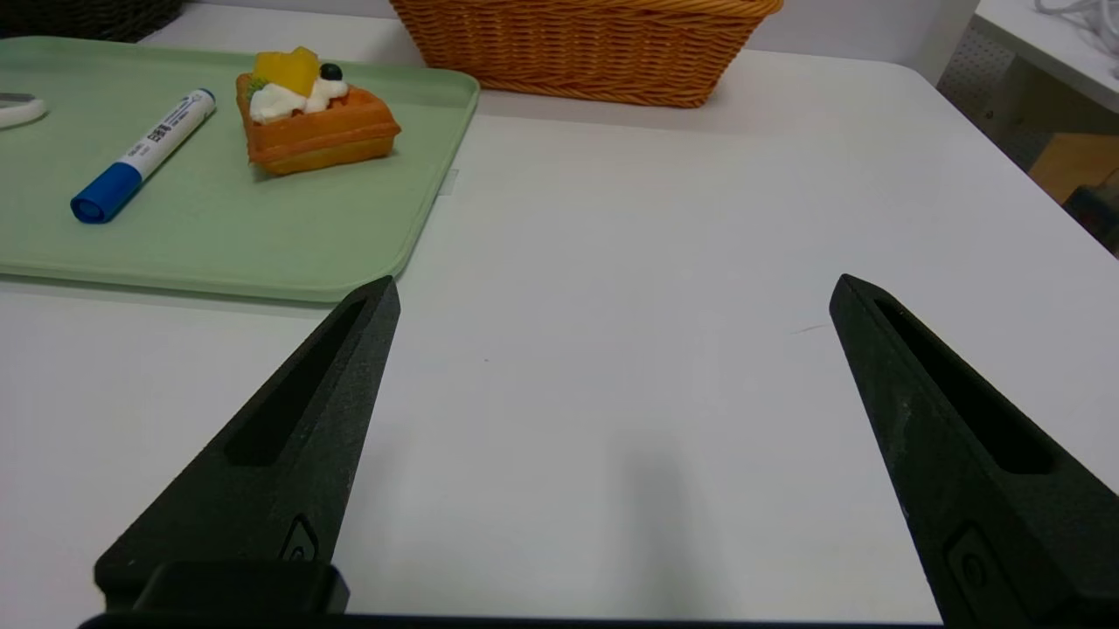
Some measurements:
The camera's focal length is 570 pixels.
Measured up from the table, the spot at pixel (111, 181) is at 15 mm.
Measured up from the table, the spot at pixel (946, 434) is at 121 mm.
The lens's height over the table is 184 mm.
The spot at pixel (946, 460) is 118 mm above the table.
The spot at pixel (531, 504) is 0 mm above the table.
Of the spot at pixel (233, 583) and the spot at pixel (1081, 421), the spot at pixel (1081, 421) is lower.
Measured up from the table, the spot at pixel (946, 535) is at 111 mm.
